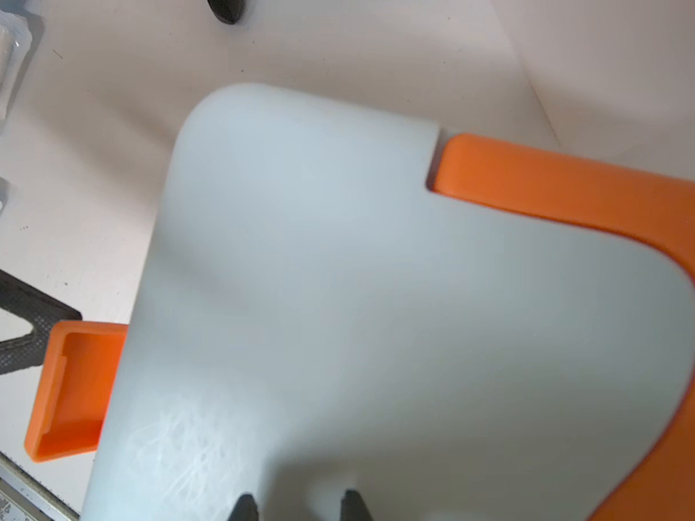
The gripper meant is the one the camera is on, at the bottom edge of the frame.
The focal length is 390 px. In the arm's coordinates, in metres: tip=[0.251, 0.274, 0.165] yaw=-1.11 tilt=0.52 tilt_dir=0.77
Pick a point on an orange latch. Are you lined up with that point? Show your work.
Orange latch: pixel (72, 389)
Where the gripper would land: (296, 511)
Gap right in the image ≈ -0.096 m
Gap up in the image ≈ 0.018 m
Image right, in the arm's axes = (cos(yaw), sin(yaw)) = (cos(-1.11), sin(-1.11)) = (0.445, -0.896)
Image up, in the arm's axes = (-sin(yaw), cos(yaw)) = (0.896, 0.445)
Move = gap right · image right + gap up · image up = -0.096 · (0.445, -0.896) + 0.018 · (0.896, 0.445) = (-0.027, 0.094) m
New position = tip + move = (0.251, 0.274) + (-0.027, 0.094) = (0.224, 0.368) m
Length of the move = √((-0.027)² + 0.094²) = 0.098 m
Lined up (within 0.02 m)? 0.098 ≥ 0.02, so no
